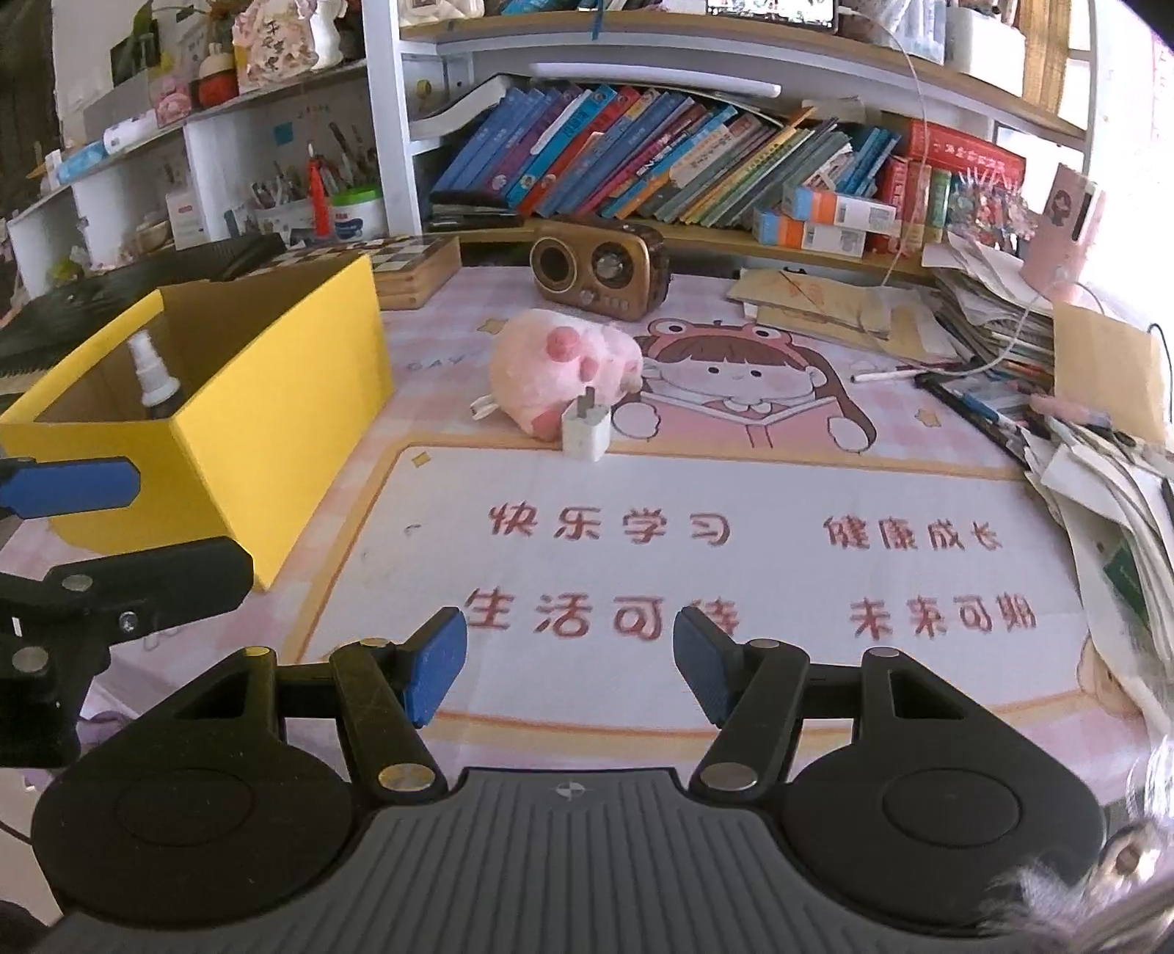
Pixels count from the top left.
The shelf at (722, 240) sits 63 cm from the camera.
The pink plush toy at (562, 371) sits 34 cm from the camera.
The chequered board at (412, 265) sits 54 cm from the camera.
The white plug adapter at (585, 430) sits 34 cm from the camera.
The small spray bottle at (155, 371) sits 29 cm from the camera.
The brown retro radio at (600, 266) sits 49 cm from the camera.
